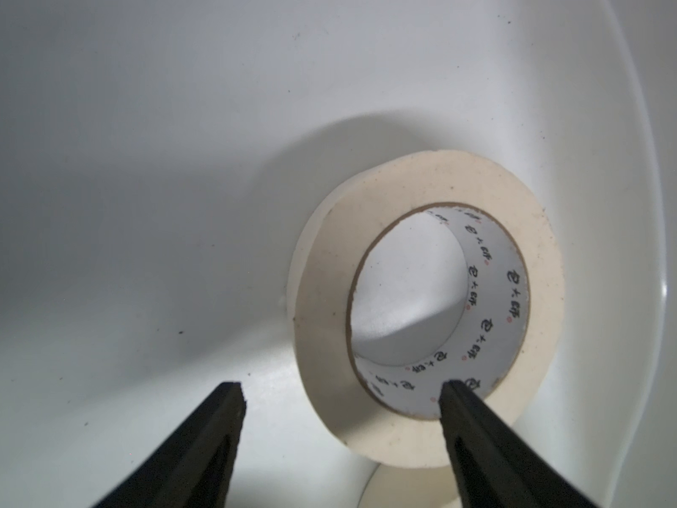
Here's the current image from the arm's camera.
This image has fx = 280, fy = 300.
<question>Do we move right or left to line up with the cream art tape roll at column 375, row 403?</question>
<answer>Right.</answer>
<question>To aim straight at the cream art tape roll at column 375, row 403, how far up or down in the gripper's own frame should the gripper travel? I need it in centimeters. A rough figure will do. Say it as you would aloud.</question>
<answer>One centimetre down.</answer>
